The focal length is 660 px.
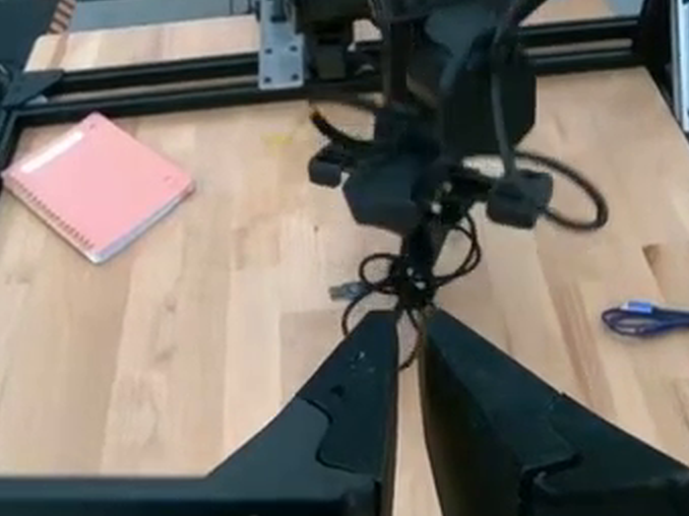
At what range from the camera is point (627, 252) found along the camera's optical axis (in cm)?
59.7

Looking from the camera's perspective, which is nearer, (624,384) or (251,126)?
(624,384)

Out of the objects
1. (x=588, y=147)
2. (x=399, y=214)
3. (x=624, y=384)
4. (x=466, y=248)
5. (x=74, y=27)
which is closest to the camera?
(x=399, y=214)

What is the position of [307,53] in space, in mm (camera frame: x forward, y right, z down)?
(745, -42, -234)

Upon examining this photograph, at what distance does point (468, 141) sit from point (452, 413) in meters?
0.305

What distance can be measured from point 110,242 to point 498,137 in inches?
16.15

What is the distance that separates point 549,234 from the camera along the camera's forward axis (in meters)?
0.616

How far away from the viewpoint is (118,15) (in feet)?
7.745

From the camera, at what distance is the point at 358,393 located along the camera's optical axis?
75 millimetres

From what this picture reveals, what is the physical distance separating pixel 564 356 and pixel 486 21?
292 mm

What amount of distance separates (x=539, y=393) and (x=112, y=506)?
52 millimetres

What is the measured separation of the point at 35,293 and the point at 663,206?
0.601m

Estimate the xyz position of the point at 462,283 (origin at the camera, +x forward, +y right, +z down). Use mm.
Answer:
(590, 105, 22)

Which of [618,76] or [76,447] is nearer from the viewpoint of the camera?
[76,447]

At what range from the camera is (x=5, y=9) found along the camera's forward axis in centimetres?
243.5

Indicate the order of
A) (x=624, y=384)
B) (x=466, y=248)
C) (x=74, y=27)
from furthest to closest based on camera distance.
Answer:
(x=74, y=27), (x=466, y=248), (x=624, y=384)

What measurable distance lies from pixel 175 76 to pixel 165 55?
56 mm

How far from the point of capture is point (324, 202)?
25.96 inches

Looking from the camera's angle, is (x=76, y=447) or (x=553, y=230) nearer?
(x=76, y=447)

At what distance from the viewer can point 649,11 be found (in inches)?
27.80

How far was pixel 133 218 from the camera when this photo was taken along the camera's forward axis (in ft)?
2.132

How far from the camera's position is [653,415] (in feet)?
1.663

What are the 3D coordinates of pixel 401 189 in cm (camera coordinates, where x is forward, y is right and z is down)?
(42.7, 3.7, -4.5)
